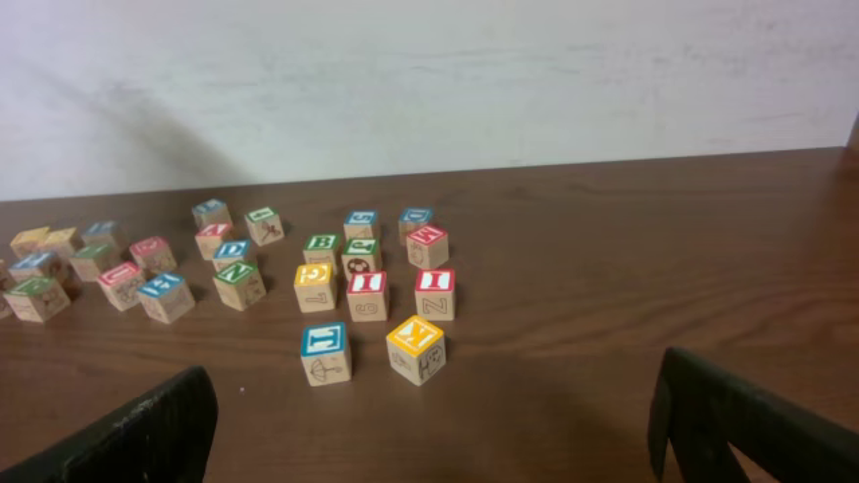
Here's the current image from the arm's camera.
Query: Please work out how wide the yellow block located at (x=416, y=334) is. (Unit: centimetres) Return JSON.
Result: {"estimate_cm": 2.8}
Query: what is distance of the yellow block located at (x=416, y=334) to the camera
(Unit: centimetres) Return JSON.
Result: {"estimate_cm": 30.4}
